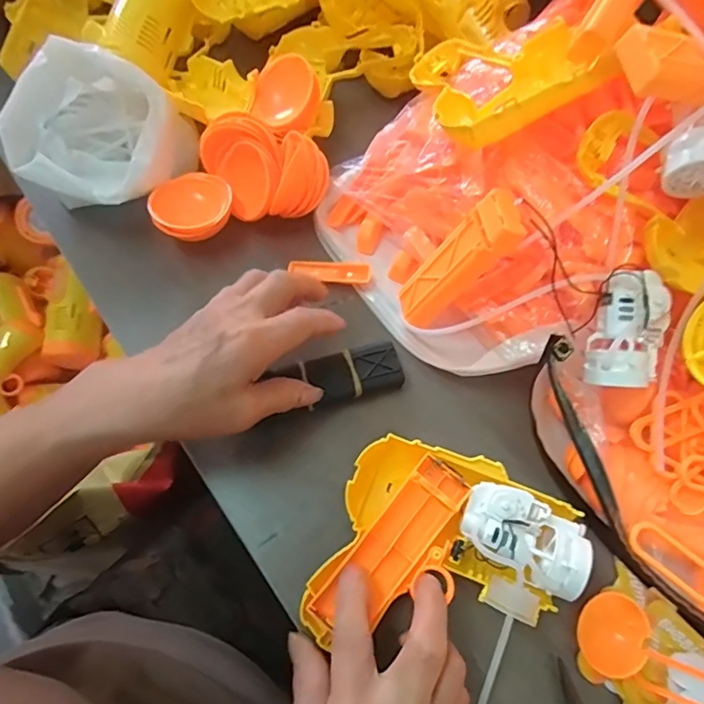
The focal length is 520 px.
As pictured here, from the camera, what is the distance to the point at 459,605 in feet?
0.960

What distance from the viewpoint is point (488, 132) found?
1.006 ft

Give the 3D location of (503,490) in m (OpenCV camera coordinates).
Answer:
(0.087, 0.079, 0.299)

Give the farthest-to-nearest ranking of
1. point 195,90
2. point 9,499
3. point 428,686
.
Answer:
1. point 195,90
2. point 9,499
3. point 428,686

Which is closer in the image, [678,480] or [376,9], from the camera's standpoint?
[678,480]

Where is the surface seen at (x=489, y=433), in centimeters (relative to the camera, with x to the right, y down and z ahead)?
(9.6, 5.7, 36.2)

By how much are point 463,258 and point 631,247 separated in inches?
4.06

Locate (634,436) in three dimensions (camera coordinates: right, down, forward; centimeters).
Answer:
(17.0, 5.1, 31.4)

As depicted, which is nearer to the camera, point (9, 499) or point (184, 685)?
point (9, 499)

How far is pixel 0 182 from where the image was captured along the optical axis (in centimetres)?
59.3

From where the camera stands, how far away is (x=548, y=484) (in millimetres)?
345

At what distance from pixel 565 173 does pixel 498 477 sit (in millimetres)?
191

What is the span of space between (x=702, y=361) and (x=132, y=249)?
0.383 metres

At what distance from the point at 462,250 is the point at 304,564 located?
0.710ft

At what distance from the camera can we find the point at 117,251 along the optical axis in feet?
1.288

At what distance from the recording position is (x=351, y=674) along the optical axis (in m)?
0.245

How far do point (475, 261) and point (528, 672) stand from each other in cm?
23.9

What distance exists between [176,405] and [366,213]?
0.218 metres

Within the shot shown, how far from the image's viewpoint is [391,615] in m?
0.291

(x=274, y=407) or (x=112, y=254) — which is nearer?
(x=274, y=407)

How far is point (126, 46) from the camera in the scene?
405 mm

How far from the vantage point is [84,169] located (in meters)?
0.393

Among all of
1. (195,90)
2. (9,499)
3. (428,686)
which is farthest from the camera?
(195,90)
